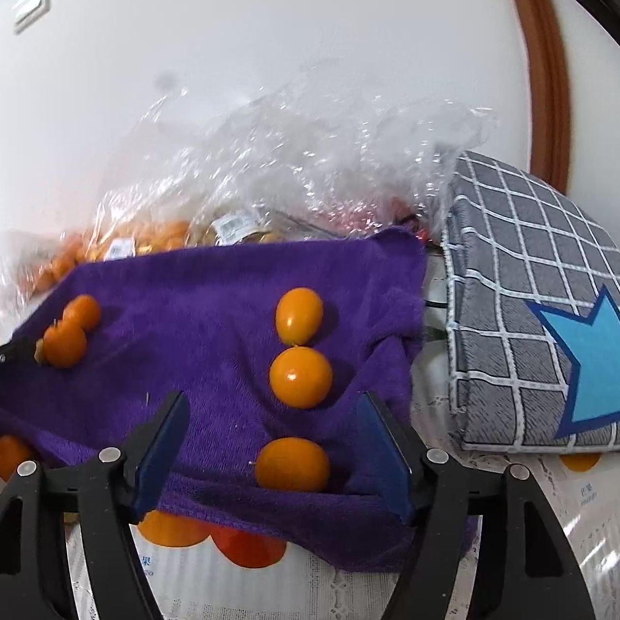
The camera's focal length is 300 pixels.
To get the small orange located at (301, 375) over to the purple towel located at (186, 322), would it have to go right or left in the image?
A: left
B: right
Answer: A
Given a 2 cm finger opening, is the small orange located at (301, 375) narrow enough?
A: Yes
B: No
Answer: B
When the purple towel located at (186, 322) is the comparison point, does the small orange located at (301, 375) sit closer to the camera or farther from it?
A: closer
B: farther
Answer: A
